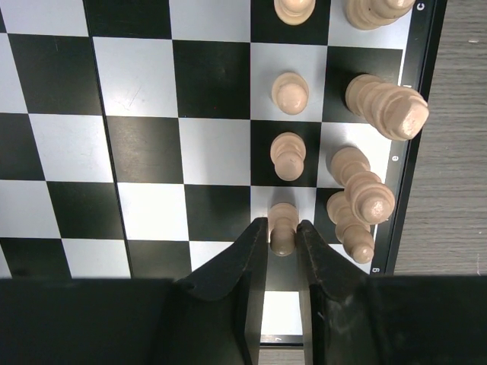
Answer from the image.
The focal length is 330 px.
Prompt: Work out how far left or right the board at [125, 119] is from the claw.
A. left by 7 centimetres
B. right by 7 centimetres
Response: A.

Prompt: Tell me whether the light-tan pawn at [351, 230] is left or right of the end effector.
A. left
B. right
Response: B.

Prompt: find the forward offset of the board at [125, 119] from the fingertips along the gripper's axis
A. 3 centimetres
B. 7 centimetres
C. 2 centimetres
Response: A.

